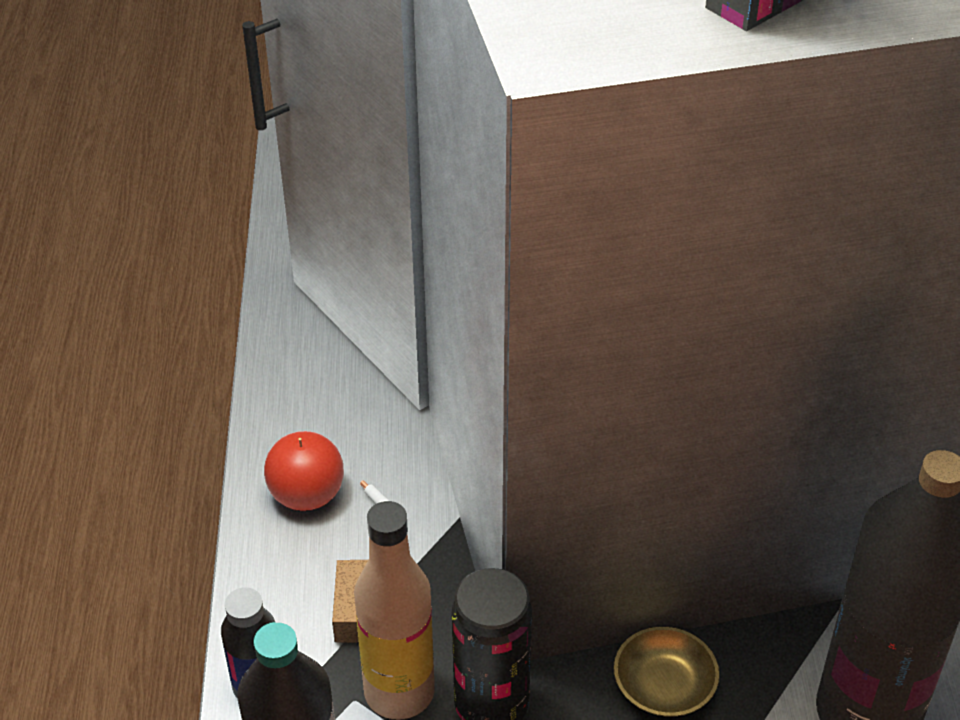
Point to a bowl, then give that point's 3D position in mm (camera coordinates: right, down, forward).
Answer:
(666, 671), at (159, 265, 1350)

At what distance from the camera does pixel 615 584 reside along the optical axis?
131.2 centimetres

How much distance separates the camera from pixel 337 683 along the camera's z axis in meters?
1.347

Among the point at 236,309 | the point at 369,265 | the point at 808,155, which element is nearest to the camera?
the point at 808,155

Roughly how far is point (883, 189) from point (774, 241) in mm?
79

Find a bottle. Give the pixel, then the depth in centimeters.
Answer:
(898, 602), 115.7 centimeters

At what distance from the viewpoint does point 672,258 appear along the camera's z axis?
1.060 meters

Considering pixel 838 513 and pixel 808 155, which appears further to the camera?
pixel 838 513

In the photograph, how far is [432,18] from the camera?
1.161 m

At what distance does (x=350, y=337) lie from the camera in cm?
163.1

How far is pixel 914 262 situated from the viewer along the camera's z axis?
111.7cm

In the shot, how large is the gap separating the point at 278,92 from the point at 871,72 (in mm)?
682

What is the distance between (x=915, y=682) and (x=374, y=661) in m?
0.423

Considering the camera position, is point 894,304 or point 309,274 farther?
point 309,274

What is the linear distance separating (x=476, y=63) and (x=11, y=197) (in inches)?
93.81

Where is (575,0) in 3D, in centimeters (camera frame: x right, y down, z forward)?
(6.1, -22.9, 101.0)

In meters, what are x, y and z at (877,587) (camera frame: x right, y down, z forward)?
(0.291, 0.167, 1.163)

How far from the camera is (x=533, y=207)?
3.282 ft

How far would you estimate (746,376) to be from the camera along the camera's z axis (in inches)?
45.79
